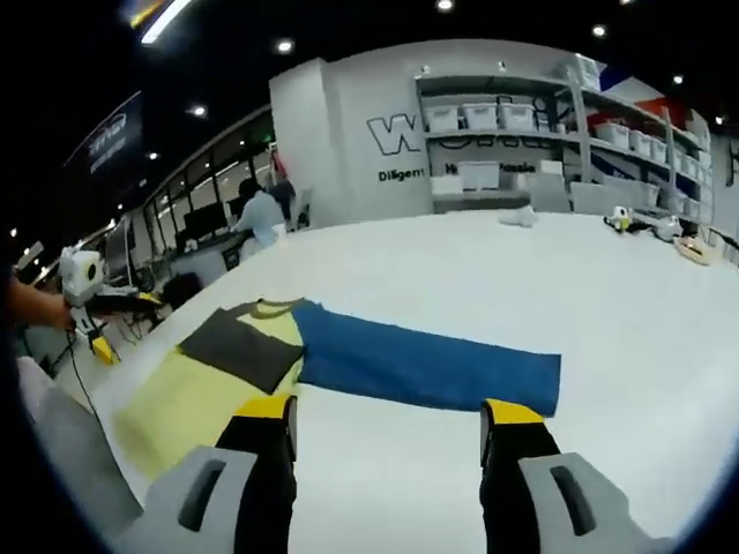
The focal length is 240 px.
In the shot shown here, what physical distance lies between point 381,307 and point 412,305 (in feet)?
0.17

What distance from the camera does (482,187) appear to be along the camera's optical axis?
1.99m

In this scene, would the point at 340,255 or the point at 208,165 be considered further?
the point at 208,165

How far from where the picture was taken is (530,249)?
20.87 inches

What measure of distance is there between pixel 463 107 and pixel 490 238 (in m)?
1.66

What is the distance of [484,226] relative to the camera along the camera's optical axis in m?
0.75

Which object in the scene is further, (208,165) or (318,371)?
(208,165)

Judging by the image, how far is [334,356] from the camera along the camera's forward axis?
0.31m

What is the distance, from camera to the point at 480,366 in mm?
252

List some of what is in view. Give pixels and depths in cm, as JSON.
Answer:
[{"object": "shirt", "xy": [427, 364], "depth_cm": 27.3}, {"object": "garment", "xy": [191, 398], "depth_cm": 25.6}]

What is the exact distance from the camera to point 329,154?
2258 mm

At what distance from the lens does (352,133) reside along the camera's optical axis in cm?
231.8

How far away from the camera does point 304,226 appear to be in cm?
207.9

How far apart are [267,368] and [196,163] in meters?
5.24

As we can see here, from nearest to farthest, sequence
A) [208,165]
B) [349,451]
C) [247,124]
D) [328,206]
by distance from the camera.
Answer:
[349,451] < [328,206] < [247,124] < [208,165]

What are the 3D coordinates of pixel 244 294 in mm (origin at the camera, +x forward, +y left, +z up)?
(580, 371, -16)

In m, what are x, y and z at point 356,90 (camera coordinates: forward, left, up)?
(2.053, 0.301, 2.211)

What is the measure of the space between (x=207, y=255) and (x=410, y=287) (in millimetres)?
2337
